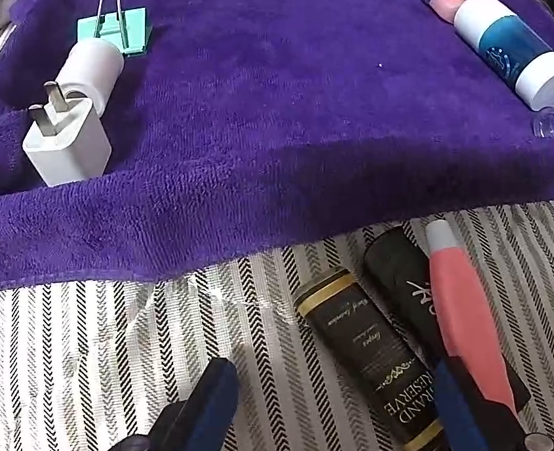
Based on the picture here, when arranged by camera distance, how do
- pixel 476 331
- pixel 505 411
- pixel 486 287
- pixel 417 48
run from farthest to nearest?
pixel 417 48
pixel 486 287
pixel 476 331
pixel 505 411

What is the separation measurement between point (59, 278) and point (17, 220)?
3.1 centimetres

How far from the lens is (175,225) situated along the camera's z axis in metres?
0.125

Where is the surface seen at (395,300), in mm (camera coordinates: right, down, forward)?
(39, 25, 128)

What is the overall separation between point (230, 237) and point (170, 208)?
0.025 m

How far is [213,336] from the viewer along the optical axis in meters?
0.129

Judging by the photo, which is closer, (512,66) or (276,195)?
(276,195)

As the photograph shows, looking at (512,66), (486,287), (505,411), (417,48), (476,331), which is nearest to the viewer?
(505,411)

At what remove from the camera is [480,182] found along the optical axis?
0.140m

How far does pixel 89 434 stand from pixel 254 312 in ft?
0.238

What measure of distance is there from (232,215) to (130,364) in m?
0.061

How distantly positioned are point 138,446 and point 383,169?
0.104 metres

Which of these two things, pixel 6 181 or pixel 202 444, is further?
pixel 6 181

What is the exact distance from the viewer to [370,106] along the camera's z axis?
0.180 m

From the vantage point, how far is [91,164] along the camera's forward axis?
14.7 cm

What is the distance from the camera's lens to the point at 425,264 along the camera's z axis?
0.131 meters

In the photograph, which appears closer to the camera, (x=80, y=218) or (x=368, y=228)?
(x=80, y=218)

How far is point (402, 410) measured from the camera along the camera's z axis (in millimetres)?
108

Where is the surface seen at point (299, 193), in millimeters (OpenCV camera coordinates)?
(7, -10, 125)

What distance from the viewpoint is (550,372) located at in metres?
0.121

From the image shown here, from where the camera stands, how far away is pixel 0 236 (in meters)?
0.115

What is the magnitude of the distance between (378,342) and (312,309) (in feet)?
0.077

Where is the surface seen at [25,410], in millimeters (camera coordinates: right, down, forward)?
(-94, 63, 114)
